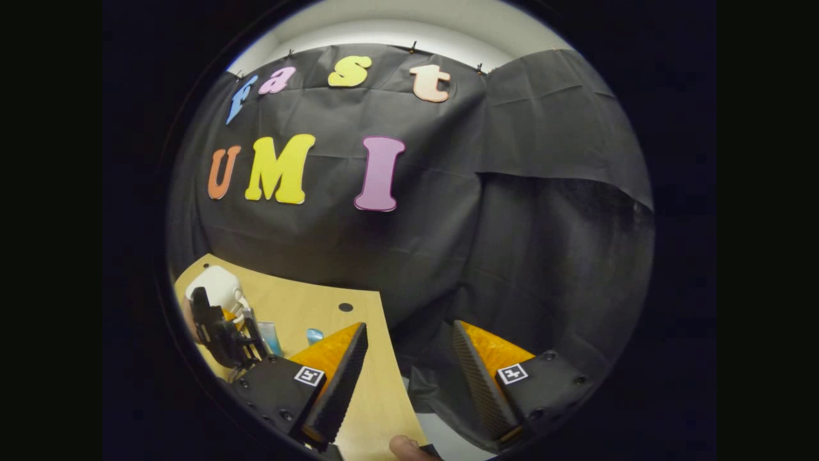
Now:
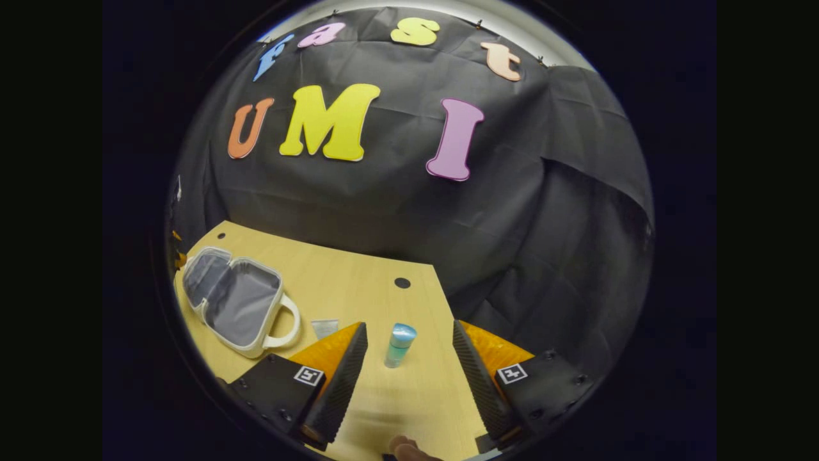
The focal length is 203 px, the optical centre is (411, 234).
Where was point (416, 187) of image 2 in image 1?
[349, 222]
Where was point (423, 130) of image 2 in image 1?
[350, 170]
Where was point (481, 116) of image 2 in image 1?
[402, 147]
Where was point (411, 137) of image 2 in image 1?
[340, 178]
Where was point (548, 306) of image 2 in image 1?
[507, 318]
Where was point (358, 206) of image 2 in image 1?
[306, 241]
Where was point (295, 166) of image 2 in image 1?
[256, 209]
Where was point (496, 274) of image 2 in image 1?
[450, 294]
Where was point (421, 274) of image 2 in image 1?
[365, 300]
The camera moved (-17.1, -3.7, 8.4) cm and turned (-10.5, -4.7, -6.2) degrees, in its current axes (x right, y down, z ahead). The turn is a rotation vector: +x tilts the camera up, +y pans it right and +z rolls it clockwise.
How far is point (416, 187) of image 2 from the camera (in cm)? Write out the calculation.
In image 1: (349, 222)
Lens distortion: too large to triangulate
Depth ~ 66.0 cm
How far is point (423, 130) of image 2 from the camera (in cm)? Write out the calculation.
In image 1: (350, 170)
Lens distortion: too large to triangulate
Depth ~ 56.9 cm
